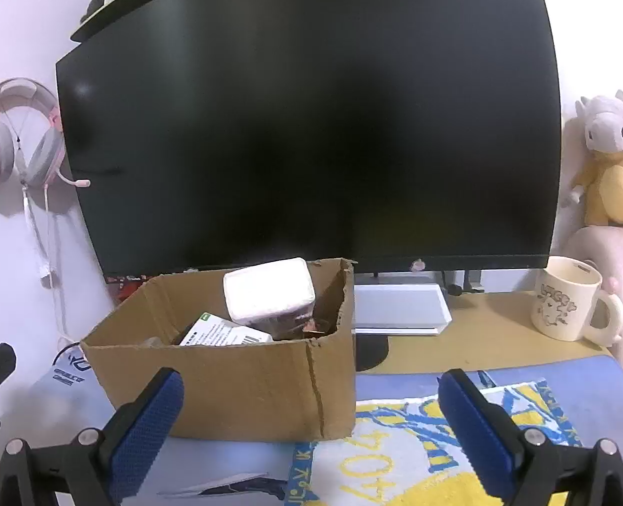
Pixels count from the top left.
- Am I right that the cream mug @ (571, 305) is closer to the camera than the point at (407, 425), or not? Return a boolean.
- False
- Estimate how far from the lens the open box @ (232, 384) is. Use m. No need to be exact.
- It's 0.19m away.
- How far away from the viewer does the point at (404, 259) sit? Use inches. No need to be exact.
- The point at (404, 259) sits about 12in away.
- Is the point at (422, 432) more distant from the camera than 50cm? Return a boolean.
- False
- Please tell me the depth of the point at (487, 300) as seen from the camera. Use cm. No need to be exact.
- Roughly 41cm.
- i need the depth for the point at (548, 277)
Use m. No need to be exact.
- It's 0.29m away.
